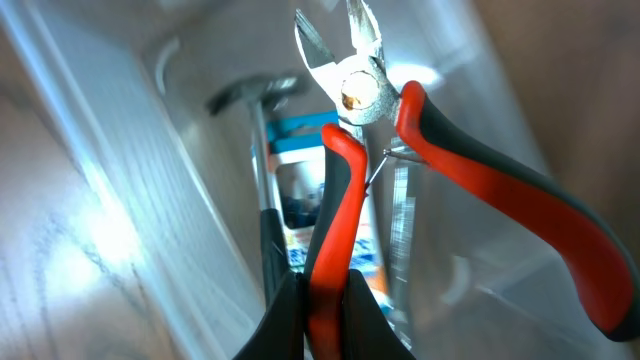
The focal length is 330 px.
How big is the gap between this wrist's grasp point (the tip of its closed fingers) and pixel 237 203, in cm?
16.4

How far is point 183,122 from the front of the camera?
0.243 metres

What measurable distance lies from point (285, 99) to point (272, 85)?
1.4 cm

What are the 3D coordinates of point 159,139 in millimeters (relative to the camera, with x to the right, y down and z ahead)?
(-118, -29, 243)

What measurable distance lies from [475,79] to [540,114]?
0.061 meters

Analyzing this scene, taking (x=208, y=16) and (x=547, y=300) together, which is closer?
(x=208, y=16)

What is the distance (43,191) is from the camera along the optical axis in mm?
239

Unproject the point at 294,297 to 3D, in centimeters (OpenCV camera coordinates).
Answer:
(-0.5, 2.7, 7.4)

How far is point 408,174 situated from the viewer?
0.830ft

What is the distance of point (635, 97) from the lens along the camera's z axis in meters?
0.262

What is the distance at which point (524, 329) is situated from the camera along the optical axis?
0.861ft

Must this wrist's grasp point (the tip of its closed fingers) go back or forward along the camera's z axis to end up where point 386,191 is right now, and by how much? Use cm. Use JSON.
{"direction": "forward", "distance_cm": 15.8}

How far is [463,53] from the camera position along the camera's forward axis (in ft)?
0.829

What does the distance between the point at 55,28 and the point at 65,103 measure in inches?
2.17

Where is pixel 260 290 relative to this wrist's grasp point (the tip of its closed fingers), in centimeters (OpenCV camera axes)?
(-4.3, 5.1, 15.5)

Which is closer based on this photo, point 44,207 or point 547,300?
point 44,207

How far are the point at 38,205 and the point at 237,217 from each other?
14.8 cm

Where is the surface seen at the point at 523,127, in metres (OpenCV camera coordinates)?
(0.165, -0.041, 0.258)

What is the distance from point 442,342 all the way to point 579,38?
268mm

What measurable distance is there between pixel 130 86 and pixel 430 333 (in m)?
0.301

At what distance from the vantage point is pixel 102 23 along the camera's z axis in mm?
239

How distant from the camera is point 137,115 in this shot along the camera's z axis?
24.1cm

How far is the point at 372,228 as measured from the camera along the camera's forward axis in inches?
9.15

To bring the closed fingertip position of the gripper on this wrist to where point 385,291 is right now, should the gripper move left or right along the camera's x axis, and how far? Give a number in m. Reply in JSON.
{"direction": "right", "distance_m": 0.053}
